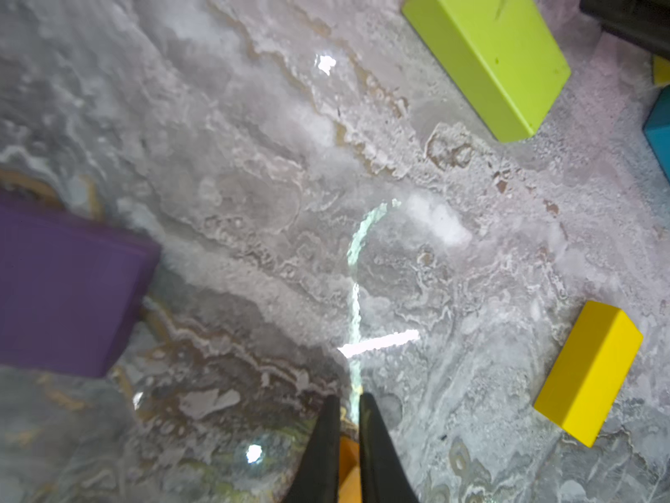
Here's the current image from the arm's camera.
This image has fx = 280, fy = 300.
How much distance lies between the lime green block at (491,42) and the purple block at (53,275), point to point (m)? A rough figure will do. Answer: 0.13 metres
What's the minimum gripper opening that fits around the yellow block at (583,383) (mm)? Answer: 33 millimetres
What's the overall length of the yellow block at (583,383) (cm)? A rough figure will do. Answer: 6 centimetres
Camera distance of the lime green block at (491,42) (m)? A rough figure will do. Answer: 0.09 metres
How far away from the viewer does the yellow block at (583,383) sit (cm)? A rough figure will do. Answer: 13 centimetres
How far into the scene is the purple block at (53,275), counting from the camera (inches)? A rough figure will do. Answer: 2 inches
